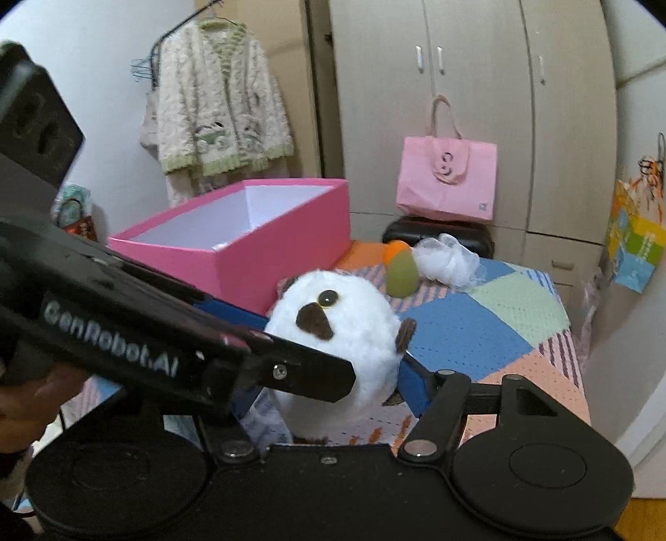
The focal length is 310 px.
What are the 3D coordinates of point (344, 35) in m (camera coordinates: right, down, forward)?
(0.065, -0.934, 0.858)

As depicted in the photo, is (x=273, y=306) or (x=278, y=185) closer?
(x=273, y=306)

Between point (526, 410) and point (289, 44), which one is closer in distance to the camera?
point (526, 410)

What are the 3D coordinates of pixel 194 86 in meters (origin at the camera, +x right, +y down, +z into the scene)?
(-0.465, -0.707, 0.841)

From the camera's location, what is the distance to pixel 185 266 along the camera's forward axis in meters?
0.249

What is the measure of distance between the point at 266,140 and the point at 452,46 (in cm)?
80.4

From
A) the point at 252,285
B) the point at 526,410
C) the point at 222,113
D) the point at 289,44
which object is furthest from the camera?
the point at 289,44

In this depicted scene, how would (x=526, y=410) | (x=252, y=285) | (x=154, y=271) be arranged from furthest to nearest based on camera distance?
(x=252, y=285) → (x=154, y=271) → (x=526, y=410)

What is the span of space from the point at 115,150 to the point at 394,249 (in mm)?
1503

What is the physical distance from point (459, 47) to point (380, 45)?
0.922ft

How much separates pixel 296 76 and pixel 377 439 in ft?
4.501

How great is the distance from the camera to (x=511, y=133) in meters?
0.806

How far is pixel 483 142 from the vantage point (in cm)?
81.0

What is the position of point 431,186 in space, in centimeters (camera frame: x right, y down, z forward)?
(32.7, -32.5, 90.6)

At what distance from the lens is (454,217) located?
90.3 centimetres

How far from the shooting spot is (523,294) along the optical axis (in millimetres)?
341

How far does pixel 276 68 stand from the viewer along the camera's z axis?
1112mm

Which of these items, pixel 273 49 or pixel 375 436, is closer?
pixel 375 436

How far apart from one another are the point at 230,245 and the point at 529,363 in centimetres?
28.7

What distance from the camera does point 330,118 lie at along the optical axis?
4.108 ft

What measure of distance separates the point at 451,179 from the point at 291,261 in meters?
0.753

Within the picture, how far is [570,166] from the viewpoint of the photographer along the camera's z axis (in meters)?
0.755

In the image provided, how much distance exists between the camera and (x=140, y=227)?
0.349 meters
